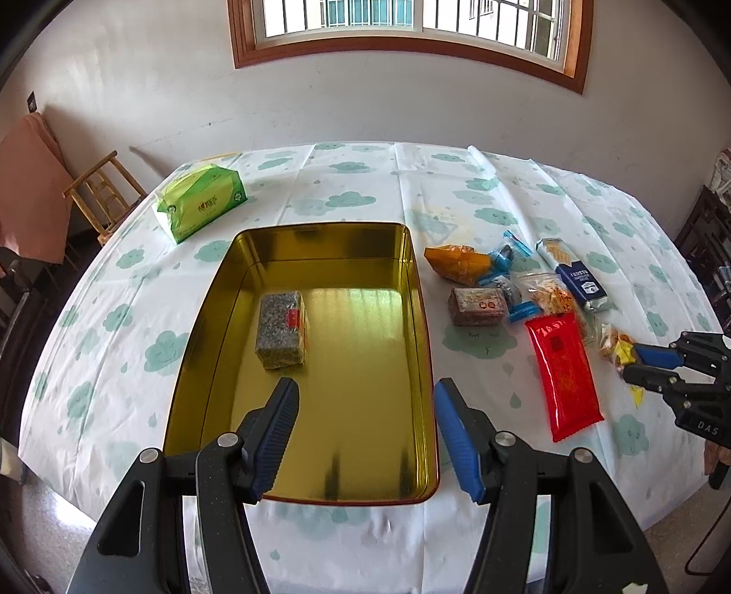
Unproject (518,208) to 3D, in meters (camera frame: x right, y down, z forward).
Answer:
(0.230, -0.136, 0.373)

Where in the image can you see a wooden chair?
[103, 191]

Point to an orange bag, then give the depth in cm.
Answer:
[458, 263], 26.6 cm

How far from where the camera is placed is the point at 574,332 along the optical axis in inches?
8.28

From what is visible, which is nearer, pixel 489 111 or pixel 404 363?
pixel 404 363

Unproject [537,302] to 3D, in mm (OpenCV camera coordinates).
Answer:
(181, 3, 262)

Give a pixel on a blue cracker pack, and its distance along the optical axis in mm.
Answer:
(575, 274), 277 mm

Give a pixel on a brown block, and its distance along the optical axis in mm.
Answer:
(479, 306), 238 mm

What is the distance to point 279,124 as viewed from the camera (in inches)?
42.40

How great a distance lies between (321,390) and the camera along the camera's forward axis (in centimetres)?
21.6

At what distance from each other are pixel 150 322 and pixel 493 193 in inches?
20.69

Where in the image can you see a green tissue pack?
[200, 202]

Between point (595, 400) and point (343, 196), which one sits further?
point (343, 196)

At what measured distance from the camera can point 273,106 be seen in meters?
1.008

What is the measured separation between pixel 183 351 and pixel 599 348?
427 mm

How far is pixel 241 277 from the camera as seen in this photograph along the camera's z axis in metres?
0.277

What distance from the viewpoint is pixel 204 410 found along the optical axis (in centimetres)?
19.4

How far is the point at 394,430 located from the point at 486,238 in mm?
263

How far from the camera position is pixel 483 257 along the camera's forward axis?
267 mm

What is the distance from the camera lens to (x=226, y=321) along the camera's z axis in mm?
249

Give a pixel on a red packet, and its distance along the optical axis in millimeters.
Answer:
(564, 372), 194 millimeters

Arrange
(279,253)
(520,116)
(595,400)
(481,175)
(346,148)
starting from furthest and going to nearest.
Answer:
(520,116), (346,148), (481,175), (279,253), (595,400)

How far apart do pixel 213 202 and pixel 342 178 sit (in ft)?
0.679
